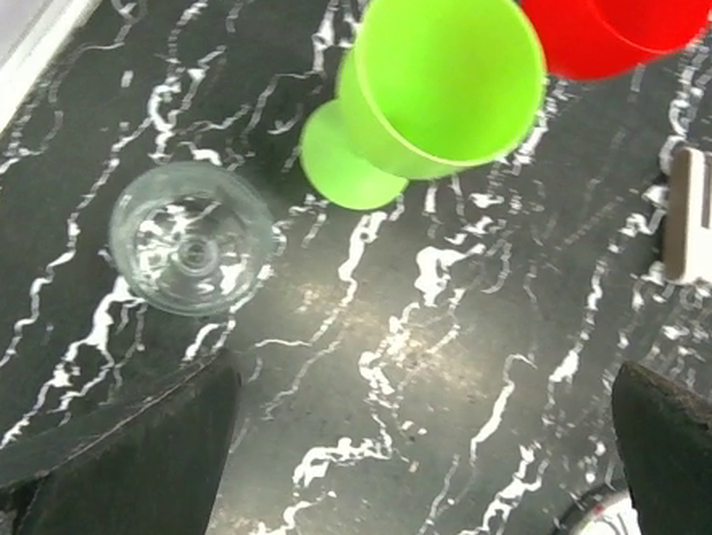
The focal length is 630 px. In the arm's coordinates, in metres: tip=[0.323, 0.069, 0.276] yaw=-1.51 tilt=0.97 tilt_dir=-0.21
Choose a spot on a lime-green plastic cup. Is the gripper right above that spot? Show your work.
Lime-green plastic cup: pixel (443, 71)
Going straight down, the gripper lands at: (275, 338)
Gap right in the image ≈ 0.063 m
Gap up in the image ≈ 0.134 m
Image right, in the arm's axes = (cos(yaw), sin(yaw)) = (cos(-1.51), sin(-1.51)) = (0.061, -0.998)
Image up, in the arm's axes = (-sin(yaw), cos(yaw)) = (0.998, 0.061)
Move = gap right × image right + gap up × image up = 0.063 × (0.061, -0.998) + 0.134 × (0.998, 0.061) = (0.138, -0.055) m
New position = tip + move = (0.323, 0.069) + (0.138, -0.055) = (0.461, 0.014) m
Distance to move = √(0.138² + (-0.055)²) = 0.149 m
Lined up (within 0.02 m)? 0.149 ≥ 0.02, so no
